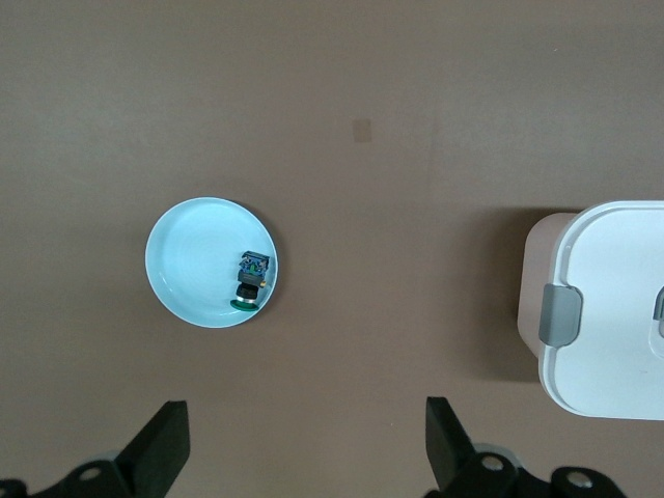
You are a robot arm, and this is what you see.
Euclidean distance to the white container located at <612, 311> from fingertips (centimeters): 38.7
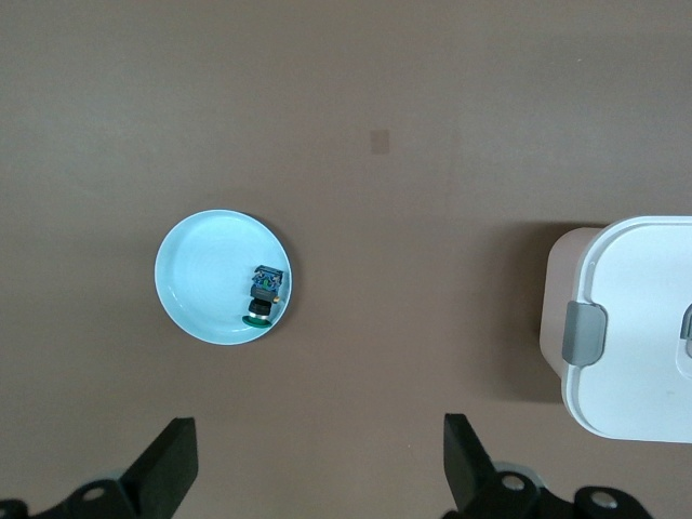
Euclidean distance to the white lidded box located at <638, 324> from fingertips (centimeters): 39.0
